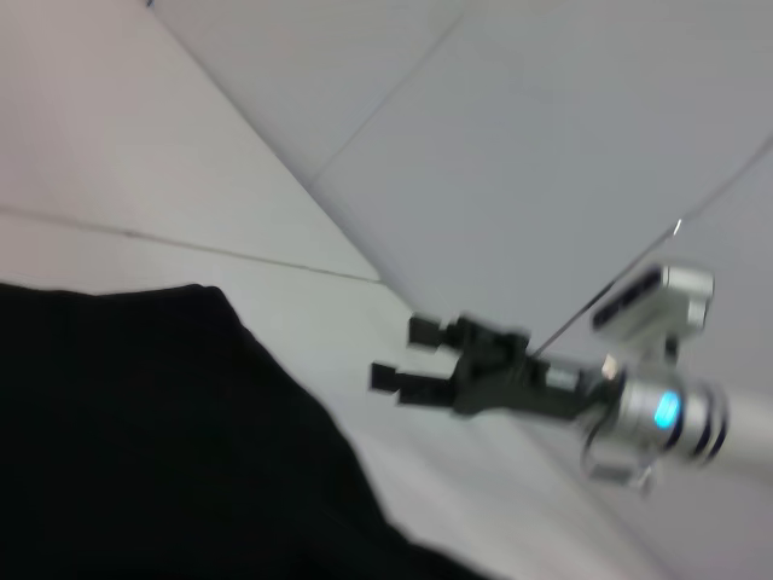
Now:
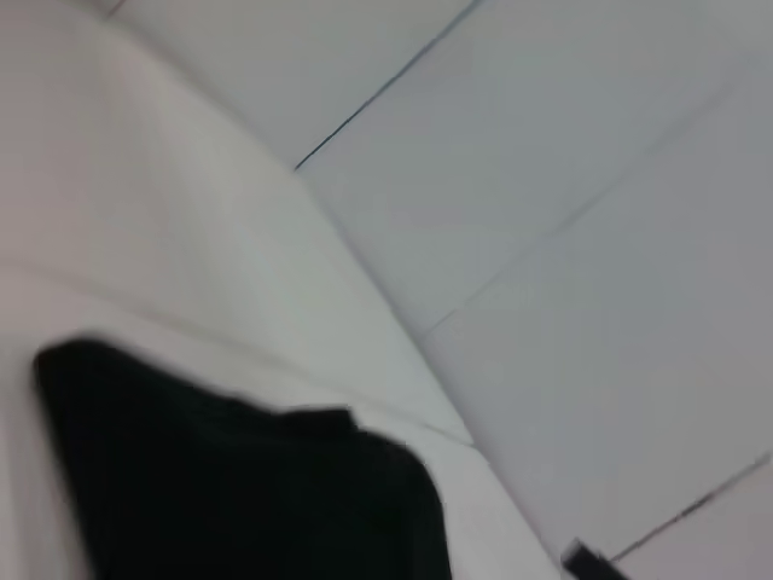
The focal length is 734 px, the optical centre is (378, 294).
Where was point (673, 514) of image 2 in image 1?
[574, 312]
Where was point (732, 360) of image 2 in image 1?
[619, 154]
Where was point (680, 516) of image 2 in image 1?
[581, 313]
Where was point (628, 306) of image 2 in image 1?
[515, 114]
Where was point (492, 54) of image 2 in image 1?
out of view
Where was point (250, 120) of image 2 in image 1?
out of view
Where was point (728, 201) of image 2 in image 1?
out of view
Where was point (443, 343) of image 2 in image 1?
[336, 183]
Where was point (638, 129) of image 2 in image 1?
out of view
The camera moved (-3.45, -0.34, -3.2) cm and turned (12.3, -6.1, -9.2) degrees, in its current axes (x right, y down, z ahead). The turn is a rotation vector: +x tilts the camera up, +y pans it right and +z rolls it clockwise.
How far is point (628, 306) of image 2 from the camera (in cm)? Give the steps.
In image 1: (515, 114)
Lens distortion: small
Corrected for the turn = (515, 114) rotated by (-12.3, 6.1, 9.2) degrees = (608, 302)
Shift in x = 608 - 628 = -20 px
Pixels from centre = 608 - 378 = 230 px
Depth = (focal length * move right - pixels from centre * move ahead) / shift = (734 * (-3.45) - 230 * (-3.2)) / (-20) = (-2532.3 - (-736)) / (-20) = -1796.3 / (-20) = 89.8 cm
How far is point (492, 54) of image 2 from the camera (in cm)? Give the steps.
In image 1: out of view, so can't triangulate
Estimated depth ≈ 104.3 cm
